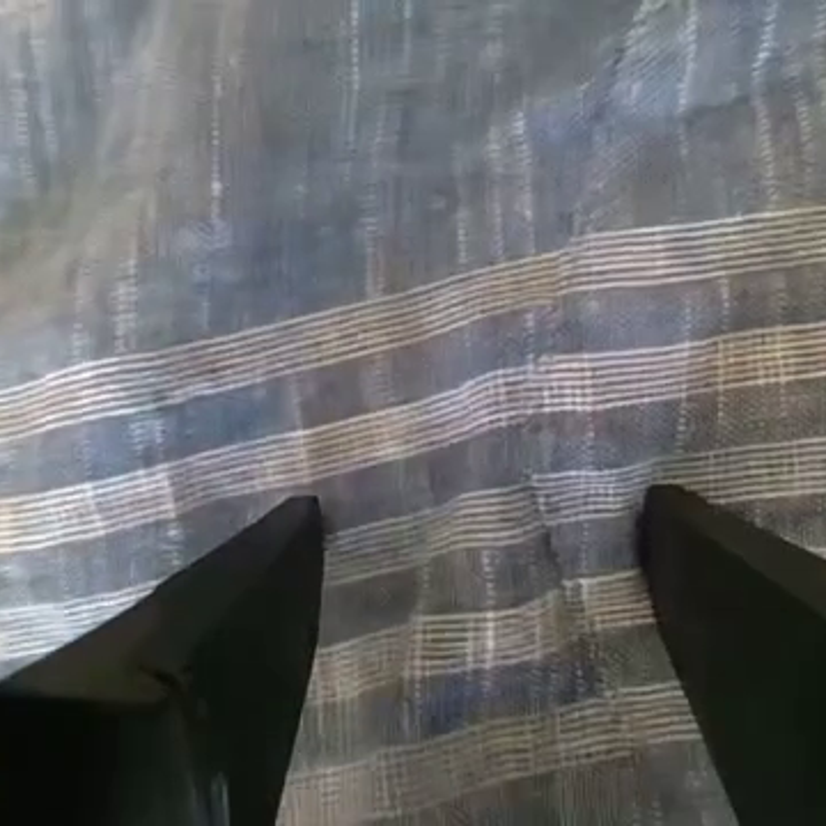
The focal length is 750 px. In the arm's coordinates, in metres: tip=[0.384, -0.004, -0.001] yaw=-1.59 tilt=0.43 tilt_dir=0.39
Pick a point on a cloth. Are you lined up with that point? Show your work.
Cloth: at (455, 265)
Where the gripper would land: (486, 542)
Error right in the picture: about -0.005 m
Error up in the picture: about 0.040 m
Picture right, in the arm's axes = (cos(yaw), sin(yaw)) = (cos(-1.59), sin(-1.59)) = (-0.019, -1.000)
Picture up, in the arm's axes = (-sin(yaw), cos(yaw)) = (1.000, -0.019)
Move = error right * picture right + error up * picture up = -0.005 * (-0.019, -1.000) + 0.040 * (1.000, -0.019) = (0.040, 0.004) m
New position = tip + move = (0.384, -0.004) + (0.040, 0.004) = (0.424, 0.000) m
Distance to move = sqrt(0.040^2 + 0.004^2) = 0.040 m
Lined up (within 0.02 m)? 0.040 >= 0.02, so no
